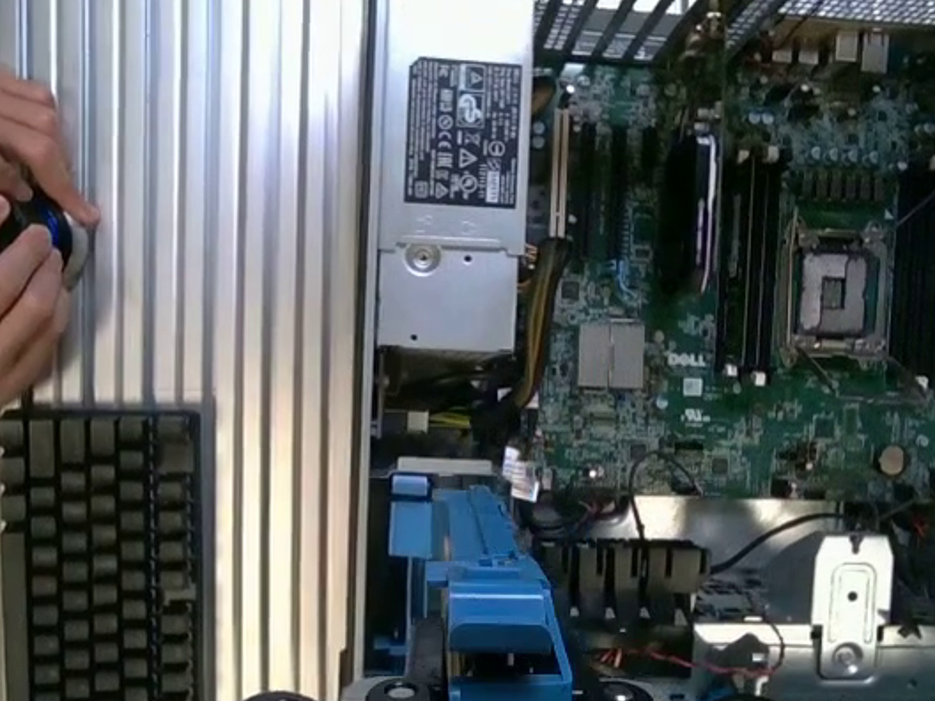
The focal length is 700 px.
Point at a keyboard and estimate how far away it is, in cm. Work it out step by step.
Location: (98, 579)
Edges: (16, 614), (200, 609)
Apparent size = sqrt((200 - 16)**2 + (614 - 609)**2) = 184 px
Real size ~ 11.4 cm
Depth = focal length * real size / apparent size = 700 * 11.4 / 184 = 43.4 cm
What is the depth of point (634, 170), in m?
0.466
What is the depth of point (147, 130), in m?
0.470
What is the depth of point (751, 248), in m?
0.462
